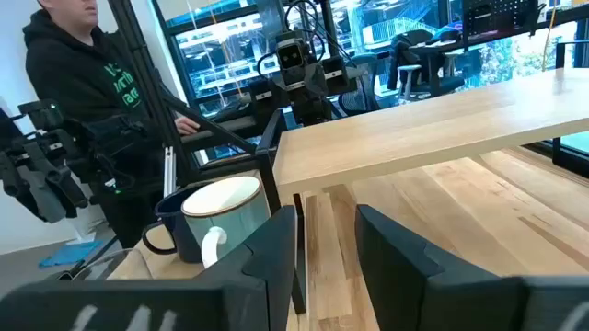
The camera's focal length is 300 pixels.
Please report the distance between the fingertips and the teal mug near (225, 211). (in m) -> I'd put it at 0.215 metres.
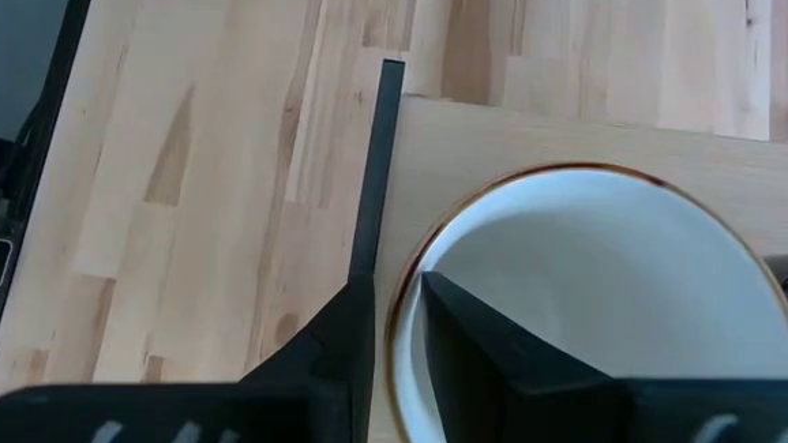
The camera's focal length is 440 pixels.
Please report the distance between the fingertips and the white-lined mug. (in m) -> I'd put it at 0.064 metres.
